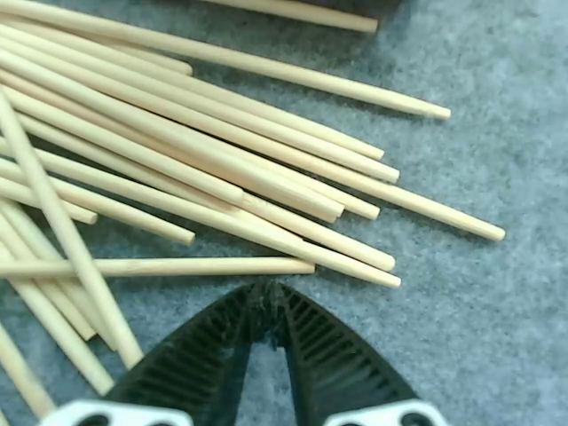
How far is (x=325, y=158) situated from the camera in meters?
0.137

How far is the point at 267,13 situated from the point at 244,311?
110 mm

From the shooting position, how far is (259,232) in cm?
13.2

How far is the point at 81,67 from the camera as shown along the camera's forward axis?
0.137 m

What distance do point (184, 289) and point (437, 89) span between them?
11.6 cm

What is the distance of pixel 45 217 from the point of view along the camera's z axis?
134 millimetres

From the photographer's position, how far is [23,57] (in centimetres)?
13.4

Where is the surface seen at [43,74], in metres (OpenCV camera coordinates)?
(-0.083, -0.046, 0.132)

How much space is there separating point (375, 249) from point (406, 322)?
0.027 meters

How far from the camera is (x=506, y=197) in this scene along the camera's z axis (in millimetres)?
143

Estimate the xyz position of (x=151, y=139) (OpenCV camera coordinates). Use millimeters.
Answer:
(-47, -24, 133)

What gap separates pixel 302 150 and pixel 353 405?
8.4 cm

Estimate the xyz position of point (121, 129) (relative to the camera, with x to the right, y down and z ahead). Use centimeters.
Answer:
(-5.7, -2.8, 13.3)

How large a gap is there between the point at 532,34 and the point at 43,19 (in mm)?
178

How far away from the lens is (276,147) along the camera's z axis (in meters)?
0.136

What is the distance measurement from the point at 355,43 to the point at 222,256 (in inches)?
3.63

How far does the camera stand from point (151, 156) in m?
0.130

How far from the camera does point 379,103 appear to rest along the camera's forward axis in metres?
0.144
